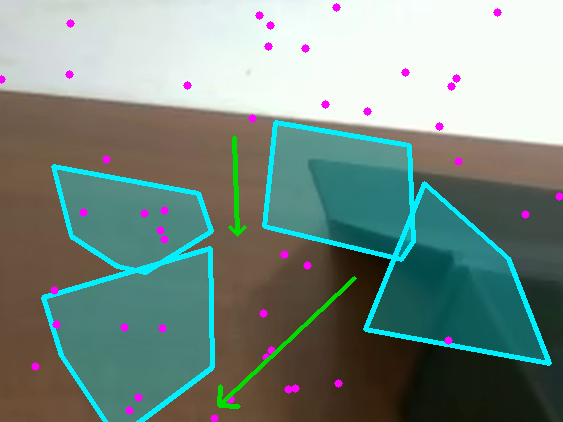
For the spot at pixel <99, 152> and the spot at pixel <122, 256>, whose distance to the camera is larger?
The spot at pixel <99, 152>, by depth.
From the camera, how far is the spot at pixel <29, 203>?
It's roughly 46.2 cm from the lens.
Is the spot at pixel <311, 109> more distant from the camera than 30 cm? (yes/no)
Yes.
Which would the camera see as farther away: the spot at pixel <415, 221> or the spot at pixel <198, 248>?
the spot at pixel <415, 221>
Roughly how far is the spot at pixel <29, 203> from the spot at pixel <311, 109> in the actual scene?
26.2 cm
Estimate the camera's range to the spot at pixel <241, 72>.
Looks like 62.1 cm.
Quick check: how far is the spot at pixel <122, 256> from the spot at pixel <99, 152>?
Close to 12.0 cm.
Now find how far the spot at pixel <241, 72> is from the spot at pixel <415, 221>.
They're about 17.5 cm apart.
